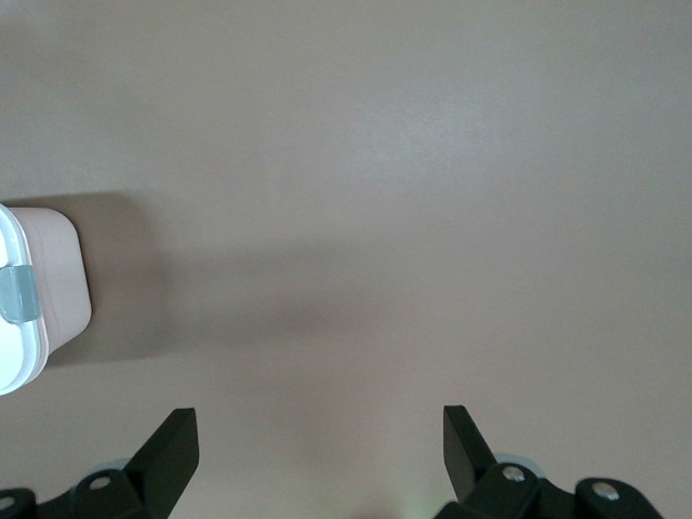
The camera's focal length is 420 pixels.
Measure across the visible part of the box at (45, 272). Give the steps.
Physical span: about 20.9 cm
Endpoints: (45, 209), (45, 363)
Span in pixels = 363 - 209 = 154 px
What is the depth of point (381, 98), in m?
0.573
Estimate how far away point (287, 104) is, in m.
0.579
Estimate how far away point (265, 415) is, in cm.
66.8
